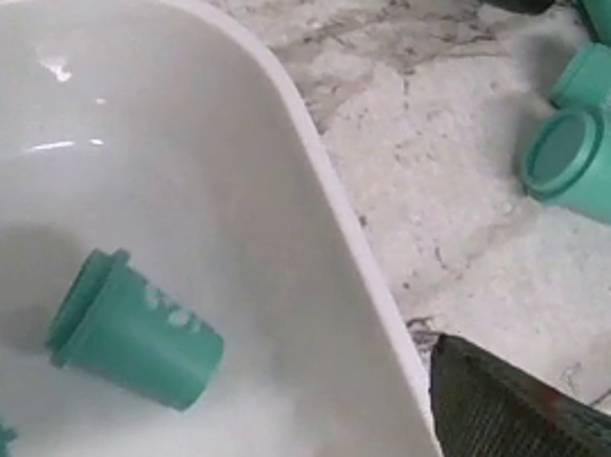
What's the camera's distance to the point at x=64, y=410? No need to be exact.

I'd estimate 9 in.

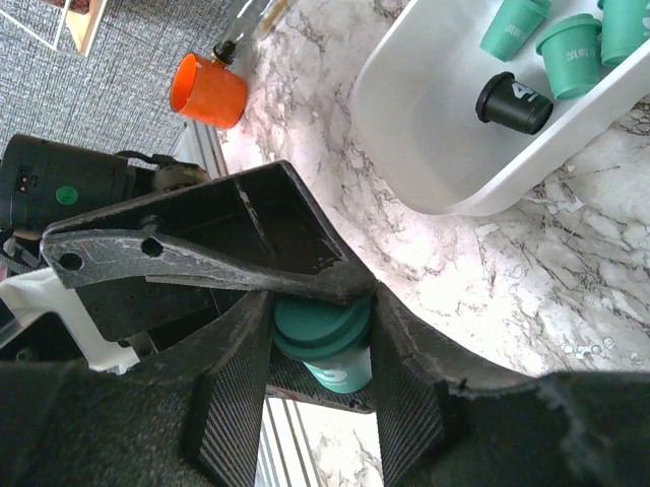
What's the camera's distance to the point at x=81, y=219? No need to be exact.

I'd estimate 6 in.

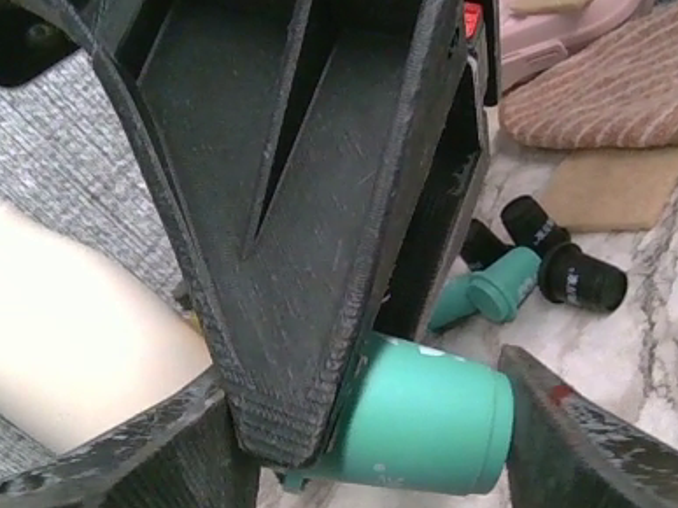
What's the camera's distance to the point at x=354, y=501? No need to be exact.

I'd estimate 15 in.

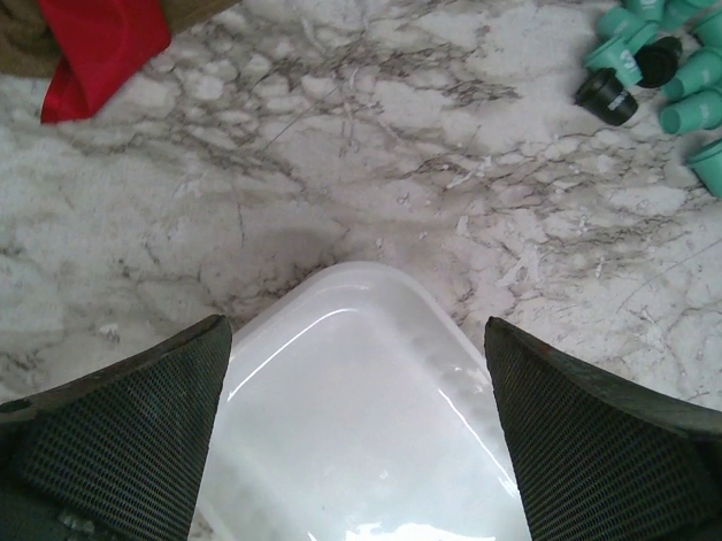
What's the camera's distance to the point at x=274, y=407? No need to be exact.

I'd estimate 12 in.

